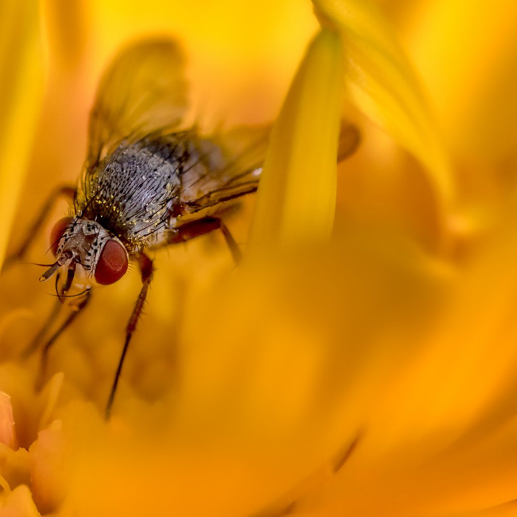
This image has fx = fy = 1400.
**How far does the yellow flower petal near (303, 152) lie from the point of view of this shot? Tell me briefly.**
About 0.030 meters.

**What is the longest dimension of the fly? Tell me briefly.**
Around 0.010 meters long.

